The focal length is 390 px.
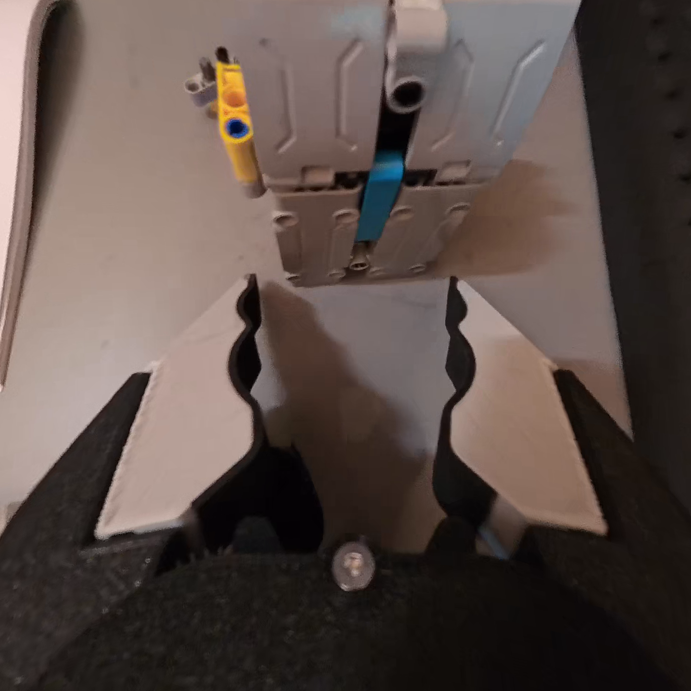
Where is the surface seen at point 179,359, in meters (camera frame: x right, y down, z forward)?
(-0.040, 0.003, 0.095)

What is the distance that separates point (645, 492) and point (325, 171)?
0.085 m

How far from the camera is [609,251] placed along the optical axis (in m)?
0.169

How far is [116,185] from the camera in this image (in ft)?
0.533

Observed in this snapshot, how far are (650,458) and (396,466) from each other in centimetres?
10.0

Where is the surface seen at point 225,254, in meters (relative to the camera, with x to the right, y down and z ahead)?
(-0.050, -0.039, 0.161)

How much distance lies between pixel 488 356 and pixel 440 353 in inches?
2.59

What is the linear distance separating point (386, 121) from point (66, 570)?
93 mm

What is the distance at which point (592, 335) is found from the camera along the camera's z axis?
6.51 inches

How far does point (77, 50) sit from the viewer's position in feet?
0.562

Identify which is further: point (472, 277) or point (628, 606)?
point (472, 277)

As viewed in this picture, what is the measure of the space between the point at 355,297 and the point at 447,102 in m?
0.098

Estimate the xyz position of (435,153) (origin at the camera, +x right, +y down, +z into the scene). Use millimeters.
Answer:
(20, -42, 79)

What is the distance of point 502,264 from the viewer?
0.168 metres

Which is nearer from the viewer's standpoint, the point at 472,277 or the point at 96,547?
the point at 96,547

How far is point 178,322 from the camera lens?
155 mm

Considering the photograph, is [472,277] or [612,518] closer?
[612,518]

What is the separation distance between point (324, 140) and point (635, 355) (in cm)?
15.8

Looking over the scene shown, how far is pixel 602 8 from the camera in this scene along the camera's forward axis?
17.9 cm

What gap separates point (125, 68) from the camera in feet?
0.563

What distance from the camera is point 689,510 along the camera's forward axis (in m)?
0.140
